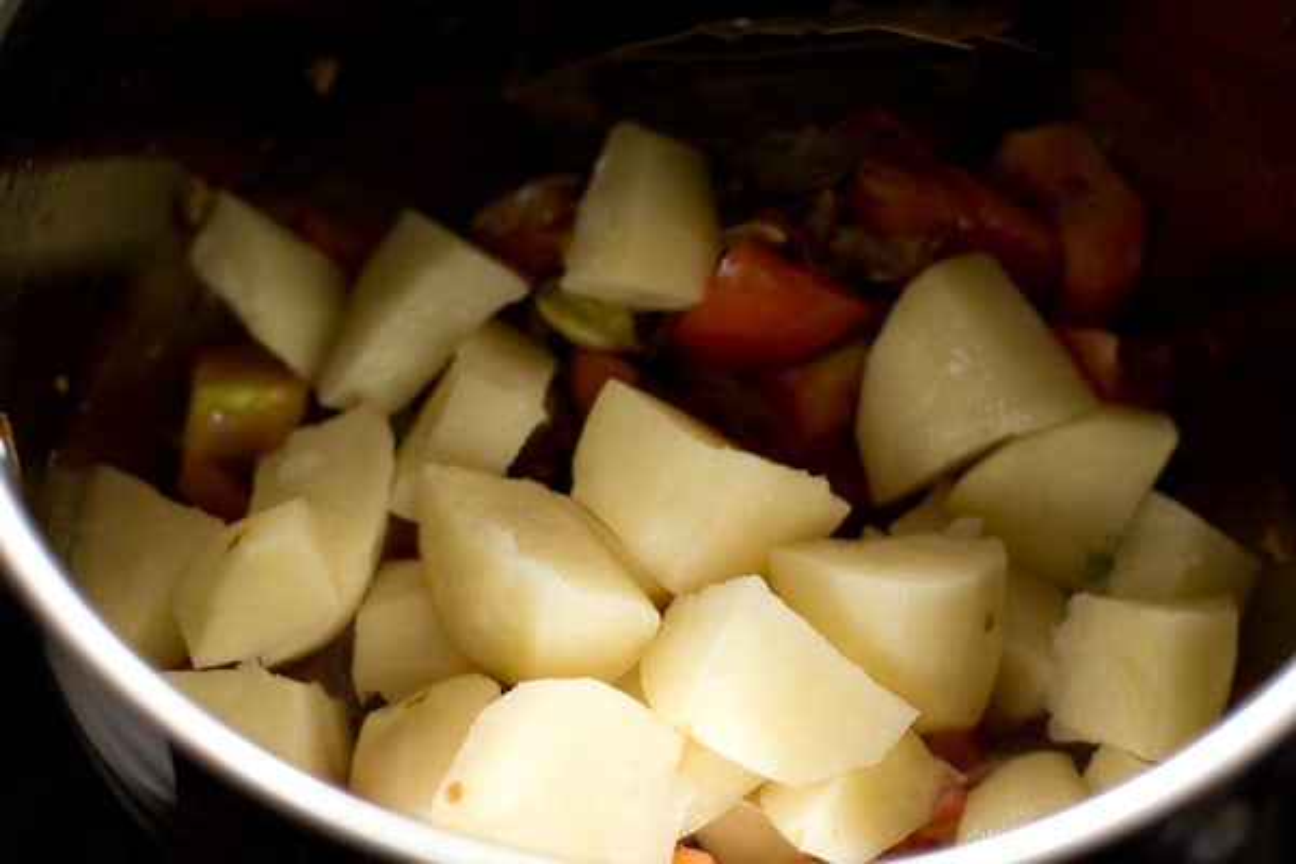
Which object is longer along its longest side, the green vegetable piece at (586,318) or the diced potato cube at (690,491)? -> The diced potato cube.
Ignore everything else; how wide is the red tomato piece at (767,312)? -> 2.0 centimeters.
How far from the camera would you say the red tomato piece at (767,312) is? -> 41.2 centimeters.
